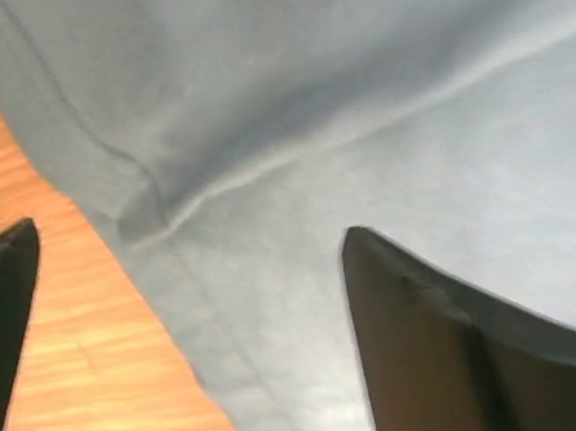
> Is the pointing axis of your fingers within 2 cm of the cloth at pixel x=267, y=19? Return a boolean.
False
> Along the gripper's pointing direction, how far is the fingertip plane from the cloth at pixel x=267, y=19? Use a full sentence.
Along the tool axis, the cloth at pixel x=267, y=19 sits beyond the tool tip by 0.052 m.
